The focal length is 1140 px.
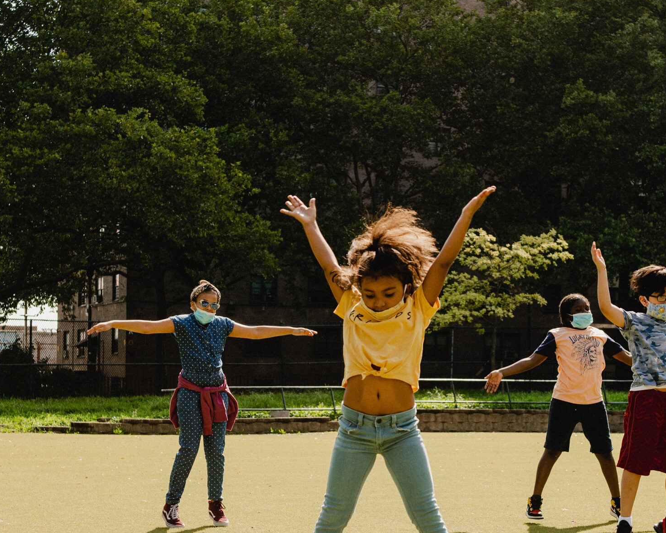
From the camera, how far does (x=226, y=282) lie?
45681 millimetres

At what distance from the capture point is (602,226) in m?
41.2

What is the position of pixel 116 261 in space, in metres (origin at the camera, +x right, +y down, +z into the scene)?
(-7.92, -0.17, 41.51)

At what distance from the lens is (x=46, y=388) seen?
104 ft

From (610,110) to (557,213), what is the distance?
607 centimetres

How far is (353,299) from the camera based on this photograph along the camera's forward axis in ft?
17.7

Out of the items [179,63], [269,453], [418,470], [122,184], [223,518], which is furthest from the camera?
[179,63]

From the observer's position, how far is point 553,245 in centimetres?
3711

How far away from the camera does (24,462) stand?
51.6ft

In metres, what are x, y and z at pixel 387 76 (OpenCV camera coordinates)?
(2.09, -7.34, 44.23)

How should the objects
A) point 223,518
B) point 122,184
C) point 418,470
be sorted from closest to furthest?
1. point 418,470
2. point 223,518
3. point 122,184

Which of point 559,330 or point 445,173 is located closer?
point 559,330

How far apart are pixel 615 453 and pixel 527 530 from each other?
1143 centimetres

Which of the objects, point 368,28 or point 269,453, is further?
point 368,28

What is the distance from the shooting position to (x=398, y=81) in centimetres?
4501

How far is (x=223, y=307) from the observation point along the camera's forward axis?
4656cm

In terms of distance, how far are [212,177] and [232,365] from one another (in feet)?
32.0

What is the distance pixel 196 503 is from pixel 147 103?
96.0 feet

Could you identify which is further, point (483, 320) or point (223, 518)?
point (483, 320)

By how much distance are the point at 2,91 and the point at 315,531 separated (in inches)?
1325

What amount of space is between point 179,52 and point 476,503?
31887mm

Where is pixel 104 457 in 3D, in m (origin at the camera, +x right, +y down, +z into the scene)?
(-3.41, 2.85, 16.84)

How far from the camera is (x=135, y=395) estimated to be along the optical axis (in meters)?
32.7
